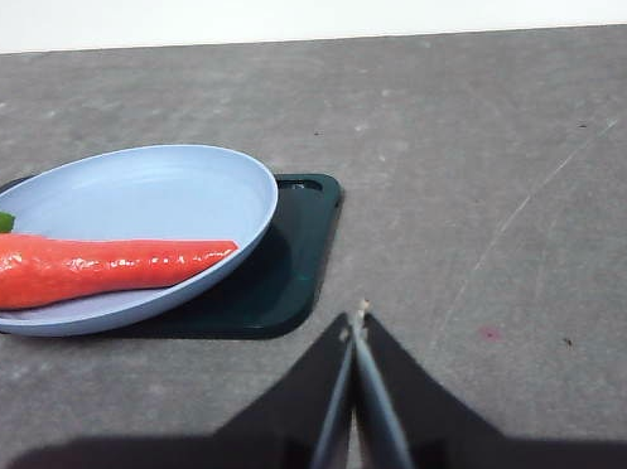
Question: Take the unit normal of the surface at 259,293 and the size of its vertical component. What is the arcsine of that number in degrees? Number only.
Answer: 89

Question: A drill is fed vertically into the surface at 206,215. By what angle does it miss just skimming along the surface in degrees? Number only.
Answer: 79

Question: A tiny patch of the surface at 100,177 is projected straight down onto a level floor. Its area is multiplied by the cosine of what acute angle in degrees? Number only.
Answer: 38

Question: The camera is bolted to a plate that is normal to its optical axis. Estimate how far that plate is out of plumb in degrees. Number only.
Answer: 34

